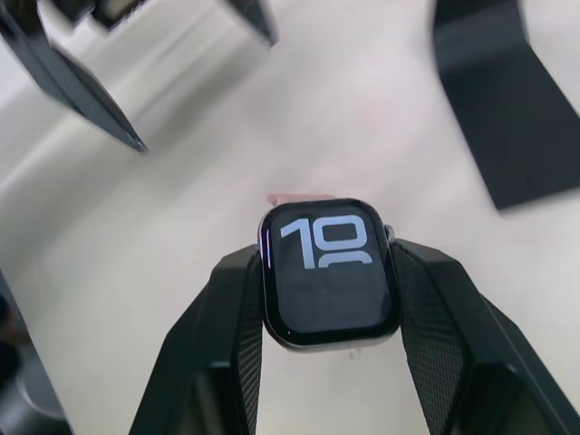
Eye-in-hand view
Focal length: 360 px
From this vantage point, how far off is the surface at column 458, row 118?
About 19.8 cm.
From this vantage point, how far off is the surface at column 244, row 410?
About 6.5 cm.
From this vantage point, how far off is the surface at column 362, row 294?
About 8.8 cm.
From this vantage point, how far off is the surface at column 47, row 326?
About 22.5 cm.
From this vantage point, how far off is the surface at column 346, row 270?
About 9.0 cm.
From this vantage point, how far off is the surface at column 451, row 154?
About 19.5 cm.
